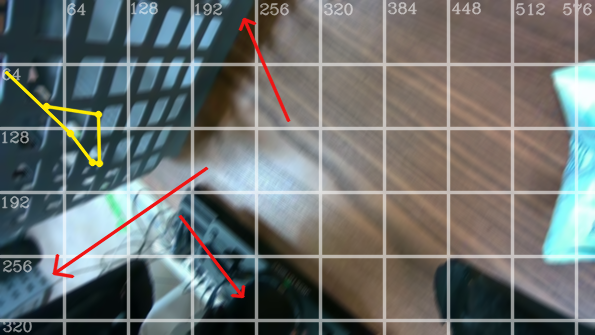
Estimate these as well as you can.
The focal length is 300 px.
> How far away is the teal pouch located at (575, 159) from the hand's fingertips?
20.6cm.
